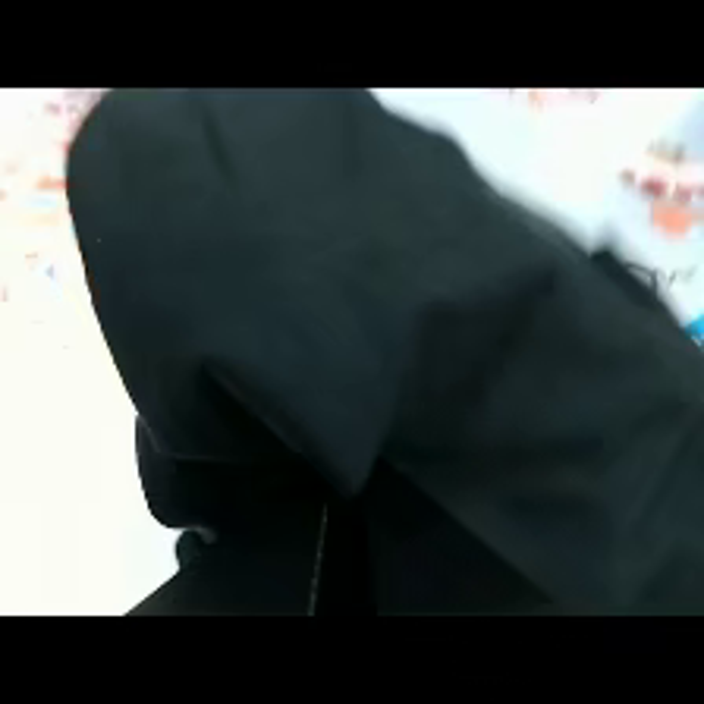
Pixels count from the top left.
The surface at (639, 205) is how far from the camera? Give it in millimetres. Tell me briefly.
Its depth is about 719 mm.

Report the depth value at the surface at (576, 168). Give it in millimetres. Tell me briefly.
737 mm, roughly.

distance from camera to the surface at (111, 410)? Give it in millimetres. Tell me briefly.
The camera is 614 mm from the surface at (111, 410).

